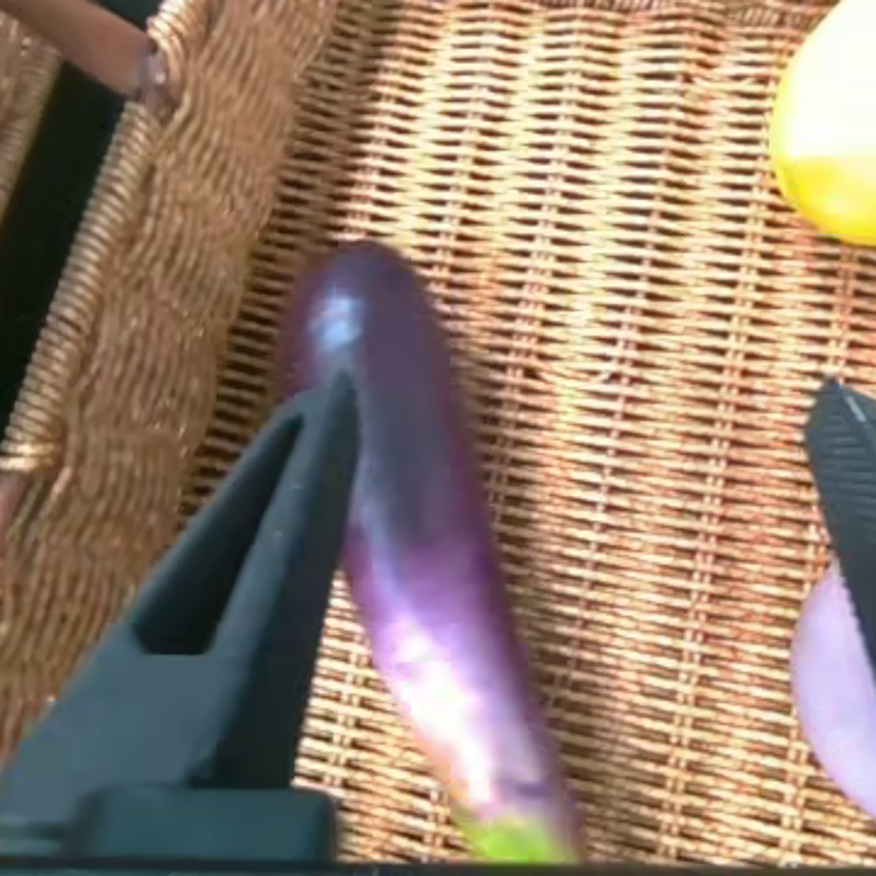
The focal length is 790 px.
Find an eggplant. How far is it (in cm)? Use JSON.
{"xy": [412, 536], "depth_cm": 18.7}
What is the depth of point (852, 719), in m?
0.163
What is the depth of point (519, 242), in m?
0.236
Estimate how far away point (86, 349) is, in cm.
17.6
